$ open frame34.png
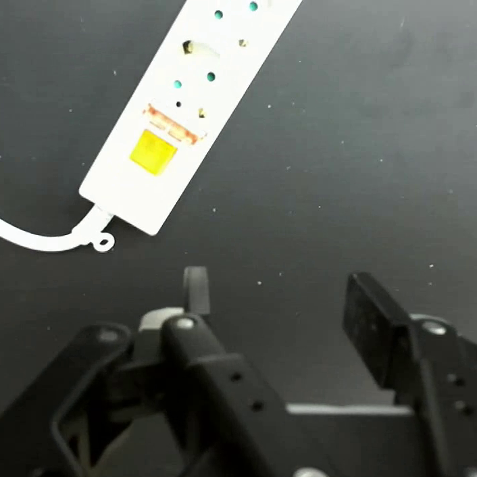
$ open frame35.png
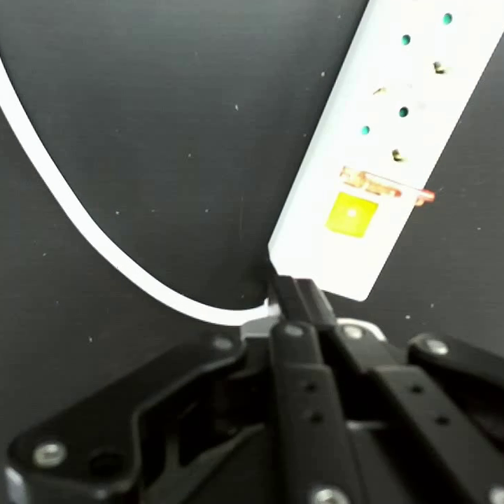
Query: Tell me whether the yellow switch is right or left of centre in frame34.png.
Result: left
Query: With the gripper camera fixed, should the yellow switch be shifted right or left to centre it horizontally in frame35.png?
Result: left
